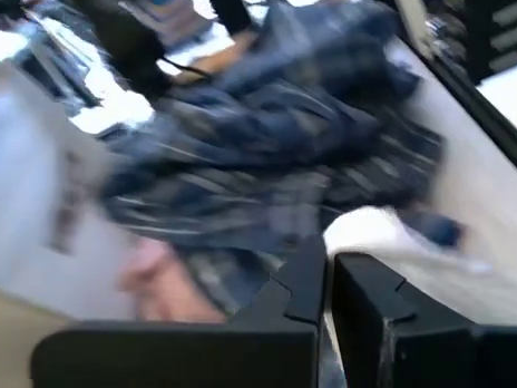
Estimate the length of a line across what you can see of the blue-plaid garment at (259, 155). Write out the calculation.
Real span ≈ 26.0 cm
Endpoints: (133, 231), (404, 69)
Span in pixels = √((404 − 133)² + (231 − 69)²) = 316 px
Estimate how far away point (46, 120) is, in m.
0.412
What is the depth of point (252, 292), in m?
0.226
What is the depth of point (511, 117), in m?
0.352
